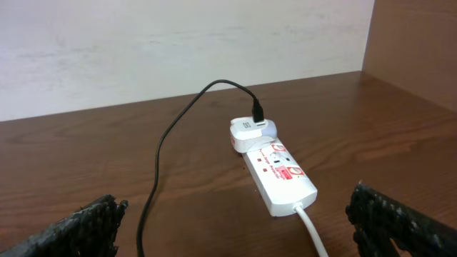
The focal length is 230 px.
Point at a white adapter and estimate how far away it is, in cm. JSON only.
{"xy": [253, 135], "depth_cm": 34.1}
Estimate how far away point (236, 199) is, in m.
0.305
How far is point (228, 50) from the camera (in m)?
0.574
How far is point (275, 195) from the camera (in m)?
0.277
